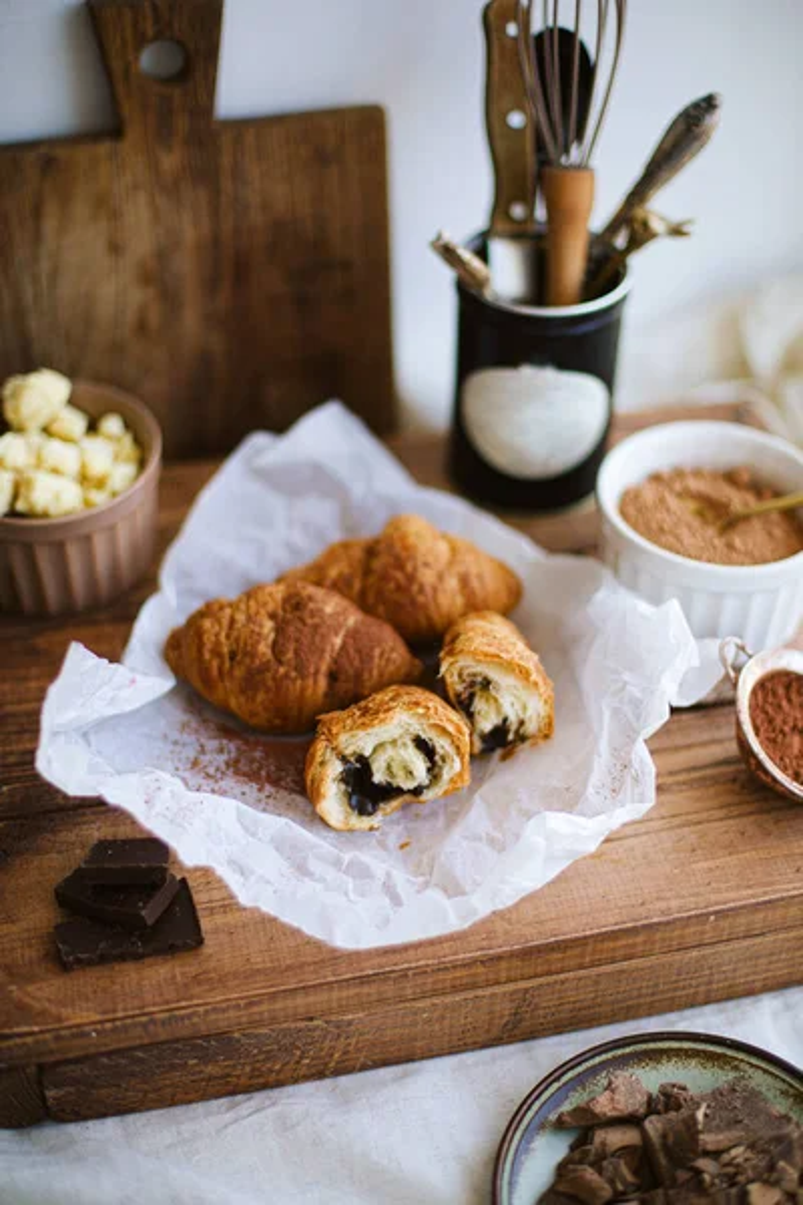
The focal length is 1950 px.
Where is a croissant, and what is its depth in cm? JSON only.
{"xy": [288, 655], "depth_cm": 95.6}
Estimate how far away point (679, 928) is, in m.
0.90
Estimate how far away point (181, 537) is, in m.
1.06
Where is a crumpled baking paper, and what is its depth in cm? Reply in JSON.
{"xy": [265, 782], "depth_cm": 94.8}
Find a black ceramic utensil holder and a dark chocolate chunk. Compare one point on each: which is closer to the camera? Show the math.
Black ceramic utensil holder: at (532, 396), depth ≈ 105.3 cm
Dark chocolate chunk: at (131, 940), depth ≈ 86.8 cm
Depths: 86.8 < 105.3
Closer to the camera: dark chocolate chunk
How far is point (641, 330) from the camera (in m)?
1.25
